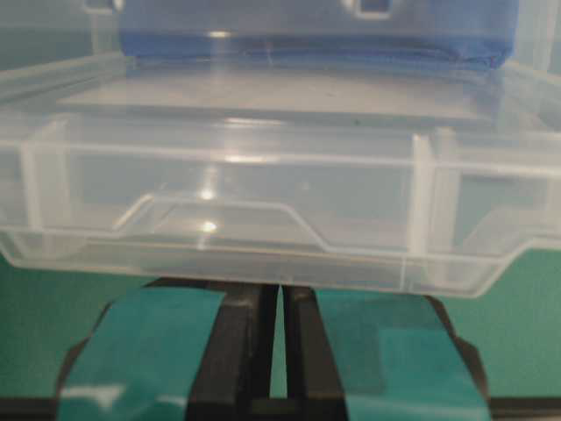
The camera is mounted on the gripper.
So how far away from us is the point at x=519, y=354 in this picture?
Options: 165 millimetres | 274 millimetres
274 millimetres
How far is the point at x=74, y=321 from me, looking through this camera?
Options: 149 millimetres | 306 millimetres | 73 millimetres
306 millimetres
Calculate the distance from the point at x=519, y=284 to the point at x=74, y=321.
Options: 354 millimetres | 231 millimetres
231 millimetres
Please tell me the depth of the point at x=13, y=347 as seen from the camera.
Options: 671 millimetres | 318 millimetres
318 millimetres
Can you tell how far the point at x=519, y=284 is from the camera?
Options: 135 millimetres | 264 millimetres | 513 millimetres
264 millimetres
